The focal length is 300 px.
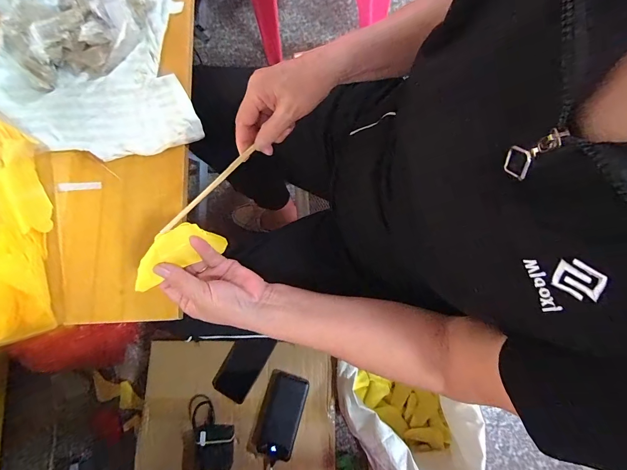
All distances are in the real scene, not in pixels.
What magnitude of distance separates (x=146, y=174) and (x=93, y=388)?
0.75 meters

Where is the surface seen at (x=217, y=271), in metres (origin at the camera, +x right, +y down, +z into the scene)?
(-0.113, 0.043, 0.359)

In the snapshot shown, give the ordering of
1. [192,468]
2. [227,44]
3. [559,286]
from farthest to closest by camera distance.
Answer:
1. [227,44]
2. [192,468]
3. [559,286]

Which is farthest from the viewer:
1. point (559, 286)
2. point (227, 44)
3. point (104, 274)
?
point (227, 44)

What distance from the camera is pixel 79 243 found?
41.5cm

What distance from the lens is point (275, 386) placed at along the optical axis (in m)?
0.66

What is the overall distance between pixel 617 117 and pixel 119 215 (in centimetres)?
49.1

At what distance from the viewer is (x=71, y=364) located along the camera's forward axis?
0.83m

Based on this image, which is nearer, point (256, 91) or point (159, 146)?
point (256, 91)

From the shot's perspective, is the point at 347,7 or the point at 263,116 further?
the point at 347,7

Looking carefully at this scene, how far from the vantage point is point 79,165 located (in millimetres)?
422

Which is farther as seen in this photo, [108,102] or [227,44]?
[227,44]

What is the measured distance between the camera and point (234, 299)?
33.0 centimetres

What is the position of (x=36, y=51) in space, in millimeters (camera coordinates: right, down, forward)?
(-364, -242, 401)

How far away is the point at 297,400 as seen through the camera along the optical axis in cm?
65.3

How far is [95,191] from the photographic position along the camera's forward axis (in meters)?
0.42

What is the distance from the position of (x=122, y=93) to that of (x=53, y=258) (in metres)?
0.25

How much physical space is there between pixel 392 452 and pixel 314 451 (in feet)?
0.57

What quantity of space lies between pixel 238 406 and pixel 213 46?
1075 millimetres

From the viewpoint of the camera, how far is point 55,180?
0.42 m

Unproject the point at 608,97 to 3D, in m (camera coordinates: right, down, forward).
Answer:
(0.144, -0.067, 0.149)

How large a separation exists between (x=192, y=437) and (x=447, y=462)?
1.706ft

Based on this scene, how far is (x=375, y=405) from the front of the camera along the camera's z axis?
69.6 centimetres
